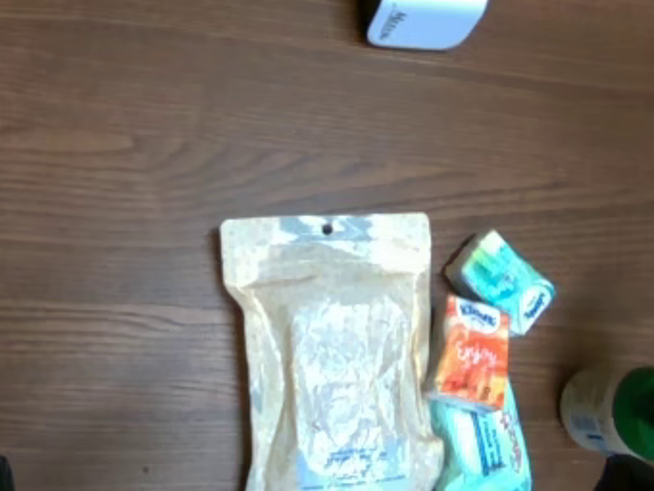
Question: Is the strip of image to the left of the green lid narrower than the strip to its right?
Answer: no

Question: When adding a border on one side to centre the green lid, which side gets the border, right or left?
Answer: right

